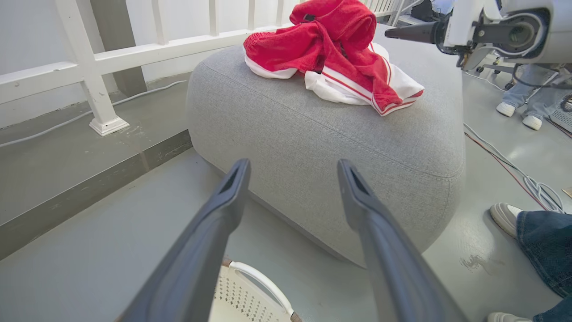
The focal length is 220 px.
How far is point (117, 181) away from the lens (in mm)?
522

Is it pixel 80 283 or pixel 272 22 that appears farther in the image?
pixel 272 22

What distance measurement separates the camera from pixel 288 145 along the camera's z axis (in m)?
0.354

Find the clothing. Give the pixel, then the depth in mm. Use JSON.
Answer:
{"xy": [339, 58], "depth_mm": 330}

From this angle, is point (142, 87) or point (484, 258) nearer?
point (484, 258)

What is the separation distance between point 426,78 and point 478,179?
0.643 m

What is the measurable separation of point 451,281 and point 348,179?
63.6 cm

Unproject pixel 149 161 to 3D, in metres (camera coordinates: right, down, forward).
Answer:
(-0.366, 0.022, 0.577)

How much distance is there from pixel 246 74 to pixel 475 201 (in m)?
0.875

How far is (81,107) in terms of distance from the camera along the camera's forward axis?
2.073ft

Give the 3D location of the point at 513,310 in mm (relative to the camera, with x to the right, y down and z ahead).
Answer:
(546, 379, 476)

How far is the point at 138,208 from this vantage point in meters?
0.510

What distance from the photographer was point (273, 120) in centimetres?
36.0

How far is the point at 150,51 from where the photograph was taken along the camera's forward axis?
0.582m

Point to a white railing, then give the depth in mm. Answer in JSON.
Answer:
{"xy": [102, 58], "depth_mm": 496}

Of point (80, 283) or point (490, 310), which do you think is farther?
point (490, 310)

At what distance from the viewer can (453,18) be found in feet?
0.757

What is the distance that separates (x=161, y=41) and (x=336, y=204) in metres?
0.639

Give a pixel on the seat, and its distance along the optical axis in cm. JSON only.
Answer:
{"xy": [335, 143], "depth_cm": 32.5}

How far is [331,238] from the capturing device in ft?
1.308
